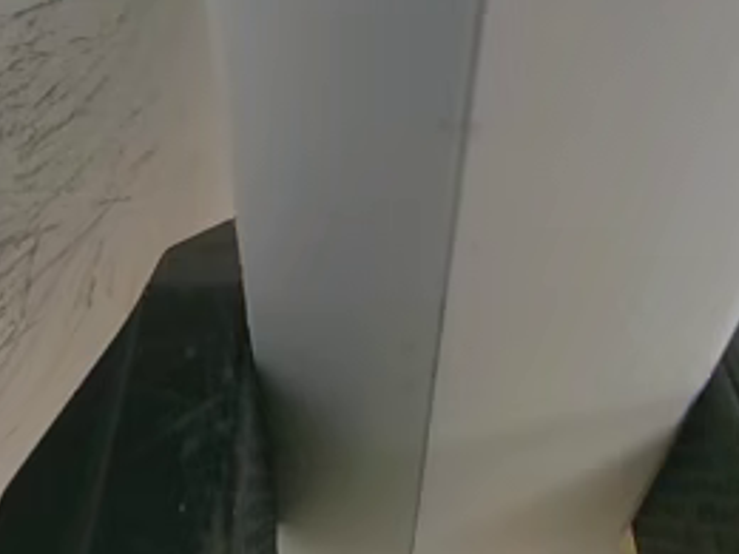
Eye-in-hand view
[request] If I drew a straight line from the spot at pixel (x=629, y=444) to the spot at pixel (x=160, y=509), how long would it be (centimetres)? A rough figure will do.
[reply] About 3 cm
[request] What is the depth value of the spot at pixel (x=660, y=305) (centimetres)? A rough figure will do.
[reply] About 6 cm
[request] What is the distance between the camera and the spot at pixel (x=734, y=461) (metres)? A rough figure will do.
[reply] About 0.07 m
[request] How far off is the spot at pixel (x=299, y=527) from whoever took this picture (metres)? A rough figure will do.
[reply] About 0.08 m
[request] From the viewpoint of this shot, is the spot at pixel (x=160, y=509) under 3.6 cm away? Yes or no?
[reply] No
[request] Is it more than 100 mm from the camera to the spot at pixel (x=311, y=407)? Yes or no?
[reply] No
